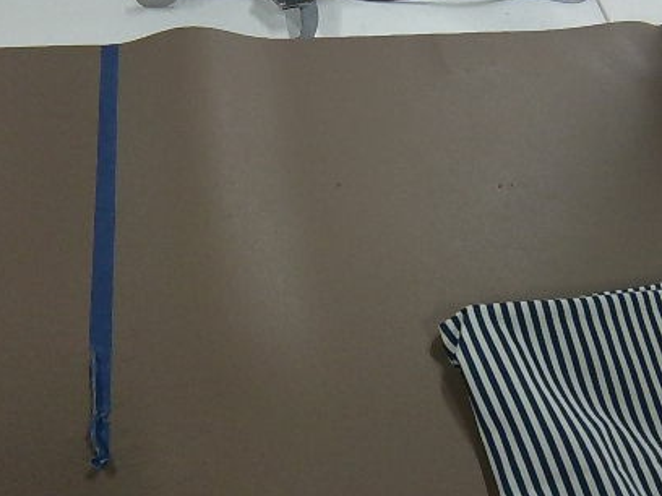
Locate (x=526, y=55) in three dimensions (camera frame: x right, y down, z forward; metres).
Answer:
(0.126, -0.124, 0.476)

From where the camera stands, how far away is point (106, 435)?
1.089 ft

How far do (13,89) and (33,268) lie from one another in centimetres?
11.9

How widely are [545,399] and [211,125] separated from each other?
23.1 cm

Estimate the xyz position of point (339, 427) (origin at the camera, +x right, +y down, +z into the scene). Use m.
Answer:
(0.004, 0.080, 0.340)

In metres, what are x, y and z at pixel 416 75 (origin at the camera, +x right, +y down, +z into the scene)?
(0.053, -0.107, 0.460)

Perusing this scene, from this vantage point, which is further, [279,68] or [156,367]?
[279,68]

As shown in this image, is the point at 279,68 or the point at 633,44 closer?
the point at 279,68

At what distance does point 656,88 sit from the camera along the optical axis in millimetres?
469

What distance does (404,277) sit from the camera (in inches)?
15.11

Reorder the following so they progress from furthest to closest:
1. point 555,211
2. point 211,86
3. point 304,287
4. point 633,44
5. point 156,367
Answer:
point 633,44, point 211,86, point 555,211, point 304,287, point 156,367

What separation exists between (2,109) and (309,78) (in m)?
0.171

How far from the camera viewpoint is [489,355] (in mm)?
356

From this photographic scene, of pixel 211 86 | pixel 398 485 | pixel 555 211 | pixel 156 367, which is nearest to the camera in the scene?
pixel 398 485

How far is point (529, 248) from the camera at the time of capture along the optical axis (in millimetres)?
398

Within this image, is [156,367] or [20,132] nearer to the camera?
[156,367]

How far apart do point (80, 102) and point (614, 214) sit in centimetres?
30.5

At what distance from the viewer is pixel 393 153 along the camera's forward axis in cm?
42.7

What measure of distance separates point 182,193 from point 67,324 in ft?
0.290

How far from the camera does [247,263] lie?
1.251 feet

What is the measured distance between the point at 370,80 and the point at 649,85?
0.181 meters

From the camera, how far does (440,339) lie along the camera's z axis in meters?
0.367

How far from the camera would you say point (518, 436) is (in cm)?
33.6
